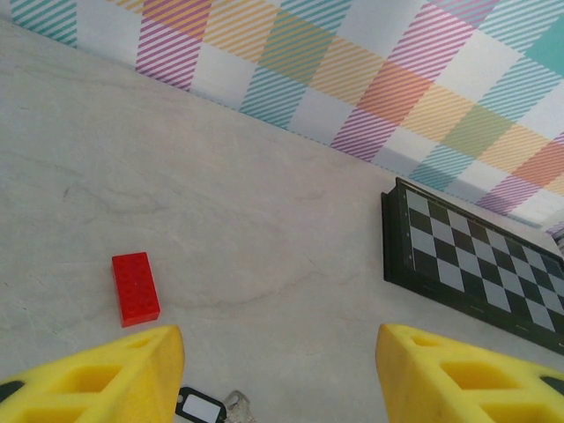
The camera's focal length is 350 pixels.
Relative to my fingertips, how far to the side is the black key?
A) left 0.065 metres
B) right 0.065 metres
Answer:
A
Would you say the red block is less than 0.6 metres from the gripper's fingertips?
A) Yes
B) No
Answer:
A
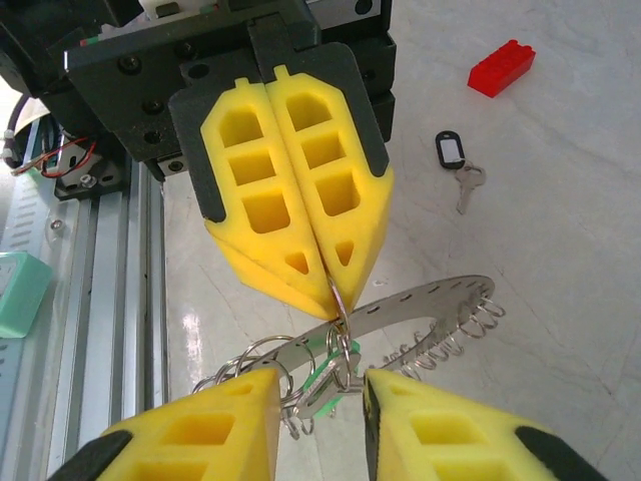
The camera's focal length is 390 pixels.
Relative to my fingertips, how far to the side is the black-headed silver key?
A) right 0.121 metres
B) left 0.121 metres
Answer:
A
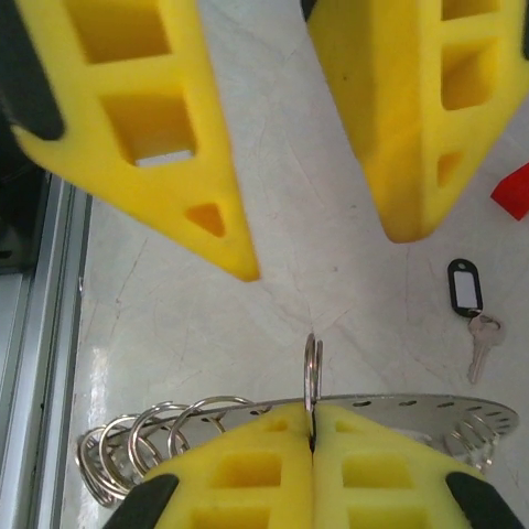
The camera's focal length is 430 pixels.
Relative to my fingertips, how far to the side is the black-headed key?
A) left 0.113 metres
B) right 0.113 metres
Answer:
B
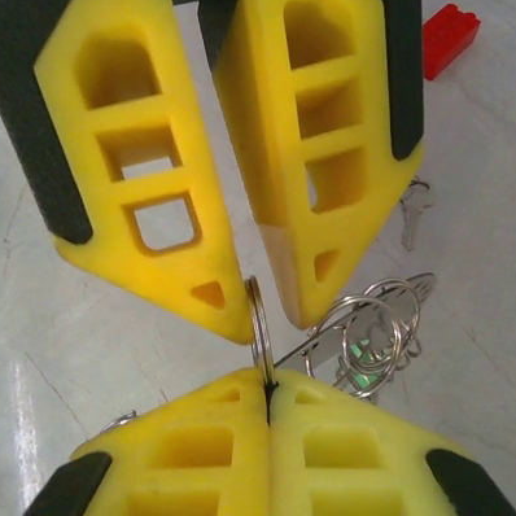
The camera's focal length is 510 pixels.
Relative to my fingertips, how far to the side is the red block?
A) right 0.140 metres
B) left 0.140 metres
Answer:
A
